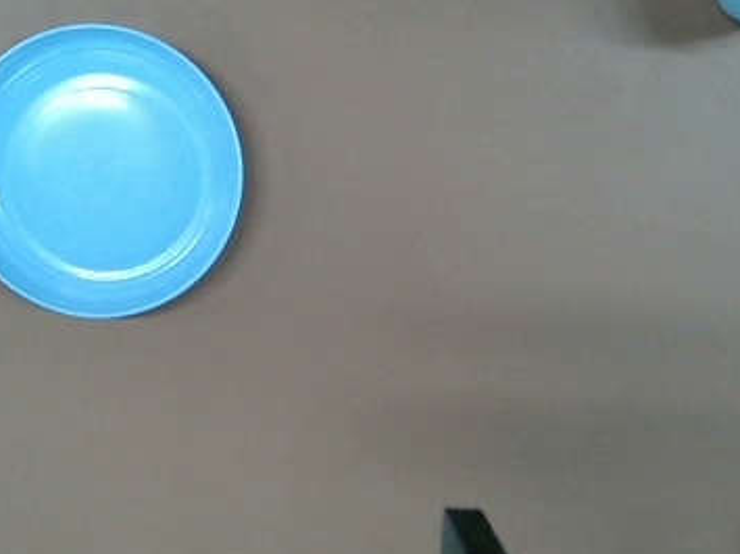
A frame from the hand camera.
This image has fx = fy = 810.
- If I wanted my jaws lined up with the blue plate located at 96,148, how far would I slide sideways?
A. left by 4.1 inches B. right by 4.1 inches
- A
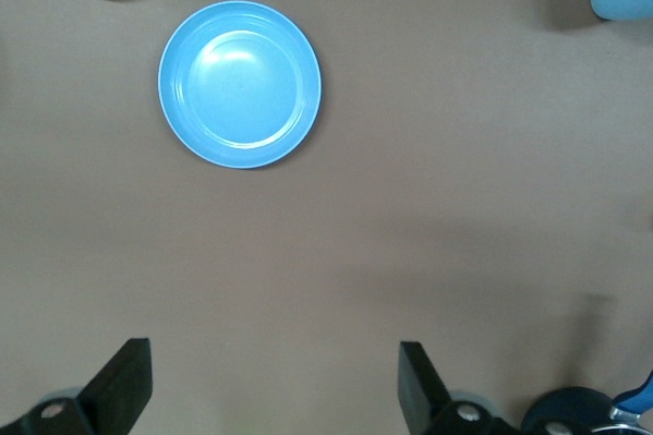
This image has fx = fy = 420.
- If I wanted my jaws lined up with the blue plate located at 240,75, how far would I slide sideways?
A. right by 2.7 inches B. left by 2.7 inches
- B
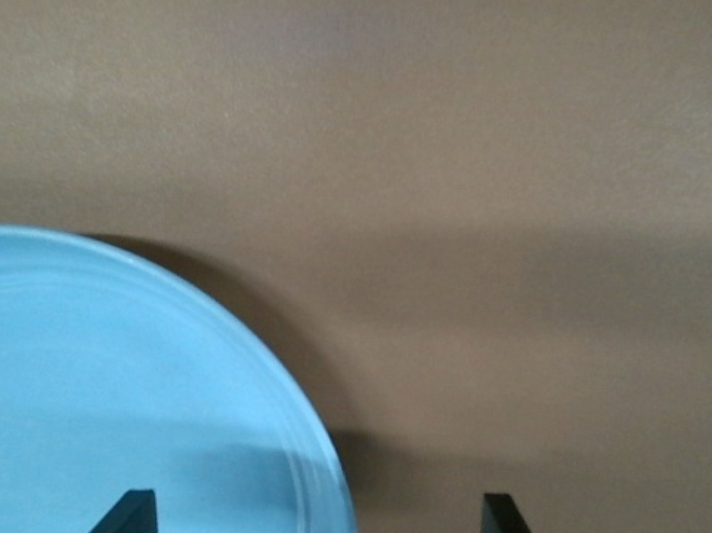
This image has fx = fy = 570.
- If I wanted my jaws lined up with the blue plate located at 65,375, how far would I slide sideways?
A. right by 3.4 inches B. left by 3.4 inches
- B
